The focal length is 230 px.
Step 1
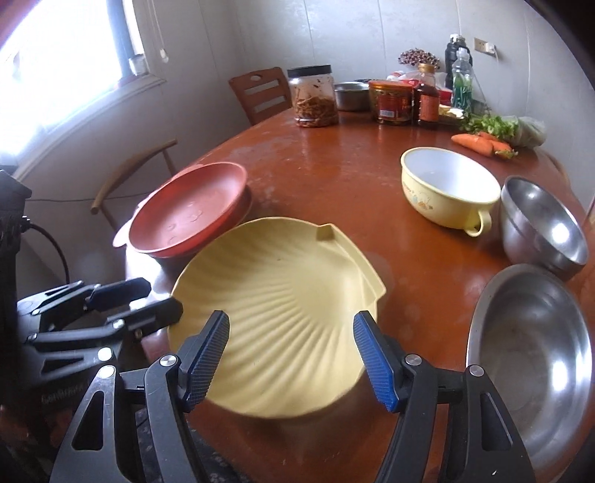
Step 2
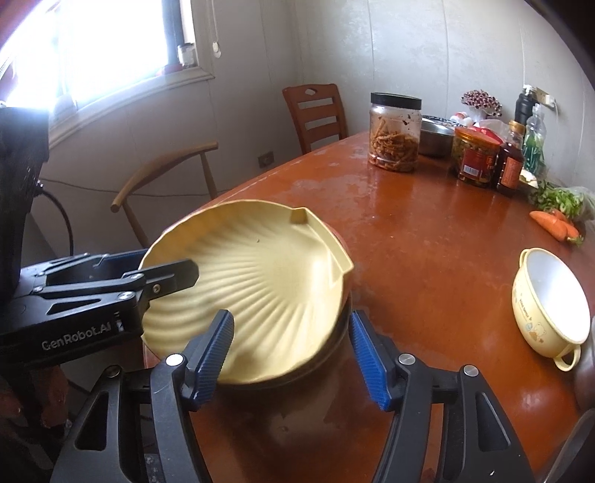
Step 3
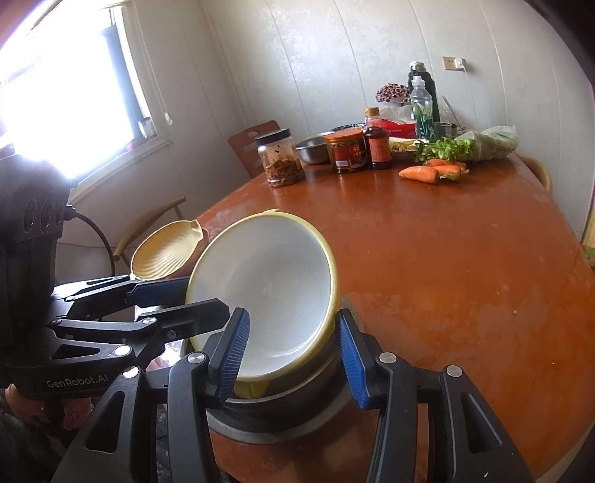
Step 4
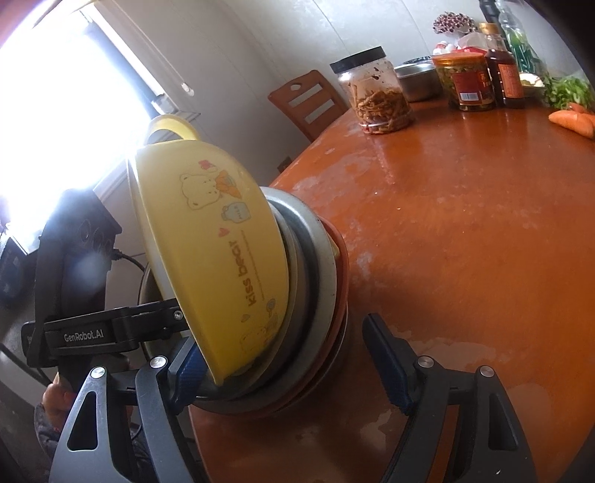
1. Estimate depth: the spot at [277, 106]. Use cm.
89.2
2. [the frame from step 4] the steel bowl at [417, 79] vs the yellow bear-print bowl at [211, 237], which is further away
steel bowl
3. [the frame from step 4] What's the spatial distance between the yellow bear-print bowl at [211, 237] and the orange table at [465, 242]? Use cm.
16.5
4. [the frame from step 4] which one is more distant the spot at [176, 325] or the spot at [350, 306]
spot at [350, 306]
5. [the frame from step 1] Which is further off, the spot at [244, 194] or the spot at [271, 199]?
spot at [271, 199]
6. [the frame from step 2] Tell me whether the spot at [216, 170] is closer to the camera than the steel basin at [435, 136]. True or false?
False.
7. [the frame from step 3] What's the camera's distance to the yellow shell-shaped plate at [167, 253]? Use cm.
36.9
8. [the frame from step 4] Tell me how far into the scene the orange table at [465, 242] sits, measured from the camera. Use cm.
13.4
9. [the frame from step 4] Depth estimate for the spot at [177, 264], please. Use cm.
6.2
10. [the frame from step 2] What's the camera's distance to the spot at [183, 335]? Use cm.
12.6
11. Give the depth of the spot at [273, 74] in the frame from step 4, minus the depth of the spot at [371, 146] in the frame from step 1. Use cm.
74.3
